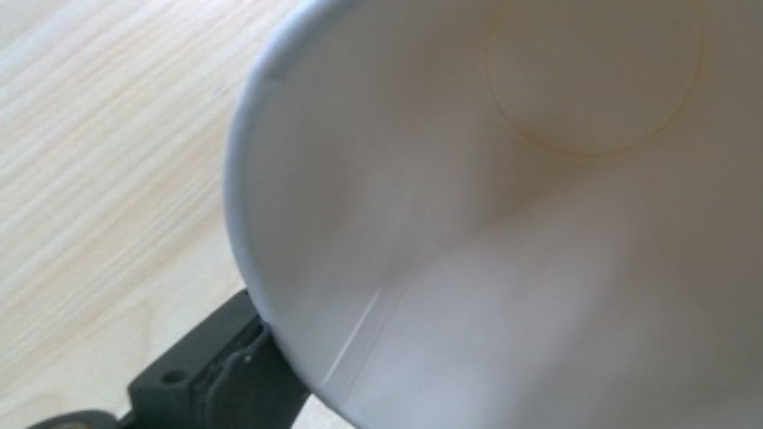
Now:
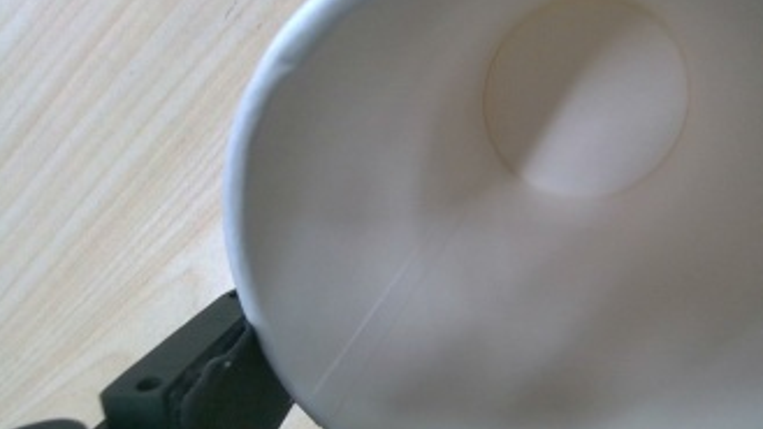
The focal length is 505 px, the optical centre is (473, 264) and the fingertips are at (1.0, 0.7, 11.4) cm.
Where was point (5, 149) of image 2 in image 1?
out of view
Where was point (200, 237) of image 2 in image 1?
[162, 269]
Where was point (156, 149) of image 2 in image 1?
[132, 195]
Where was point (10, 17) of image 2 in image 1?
[8, 103]
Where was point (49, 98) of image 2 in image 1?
[38, 155]
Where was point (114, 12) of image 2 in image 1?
[117, 90]
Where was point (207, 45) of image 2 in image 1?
[195, 113]
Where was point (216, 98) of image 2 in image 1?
[198, 152]
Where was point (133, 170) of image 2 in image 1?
[106, 212]
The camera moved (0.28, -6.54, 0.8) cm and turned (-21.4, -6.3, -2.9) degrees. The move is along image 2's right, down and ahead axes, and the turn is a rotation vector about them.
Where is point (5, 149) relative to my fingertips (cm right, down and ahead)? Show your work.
In image 1: out of view, so can't triangulate
Estimated depth ~ 17.9 cm
Right of the camera = (x - centre x) * depth / focal length = (5 - 473) * 17.9 / 505 = -16.6 cm
Down from the camera = (y - centre y) * depth / focal length = (149 - 264) * 17.9 / 505 = -4.1 cm
Offset = (right, down, depth) - fingertips = (-16.6, -4.1, 17.9) - (1.0, 0.7, 11.4) = (-17.6, -4.8, 6.5) cm
If I closed now, would that point be between the fingertips? no
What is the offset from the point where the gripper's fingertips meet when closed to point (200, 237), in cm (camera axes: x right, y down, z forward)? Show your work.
In image 1: (162, 269)
Lens distortion: small
Without the rotation = (162, 269) rotated by (21.4, 6.3, 2.9) degrees = (220, 62)
Shift in y = 62 - 237 = -175 px
Pixels from centre = 62 - 264 = -202 px
Depth = (focal length * move down - pixels from centre * move ahead) / shift = (505 * (-6.54) - (-202) * 0.8) / (-175) = (-3302.7 - (-161.6)) / (-175) = -3141.1 / (-175) = 17.9 cm
Right of the camera = (x - centre x) * depth / focal length = (200 - 473) * 17.9 / 505 = -9.7 cm
Down from the camera = (y - centre y) * depth / focal length = (237 - 264) * 17.9 / 505 = -1.0 cm
Offset = (right, down, depth) - fingertips = (-9.7, -1.0, 17.9) - (1.0, 0.7, 11.4) = (-10.7, -1.7, 6.5) cm
If I closed now, would that point be between the fingertips? no
